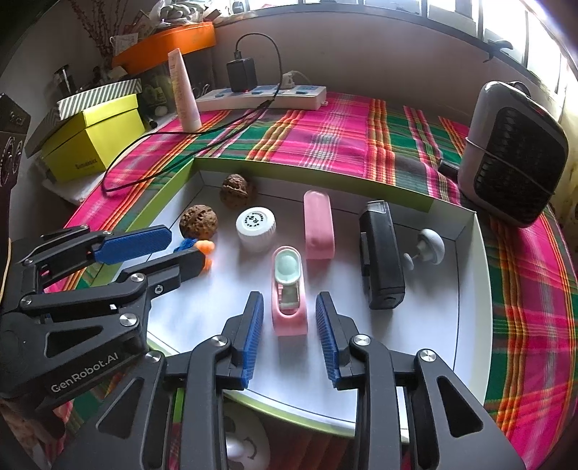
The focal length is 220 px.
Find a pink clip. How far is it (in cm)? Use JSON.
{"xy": [289, 310], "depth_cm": 10.9}
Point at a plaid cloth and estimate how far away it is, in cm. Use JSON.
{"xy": [358, 136], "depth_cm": 25.2}
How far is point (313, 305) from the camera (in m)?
0.131
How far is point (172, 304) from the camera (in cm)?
13.6
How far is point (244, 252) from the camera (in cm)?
15.7
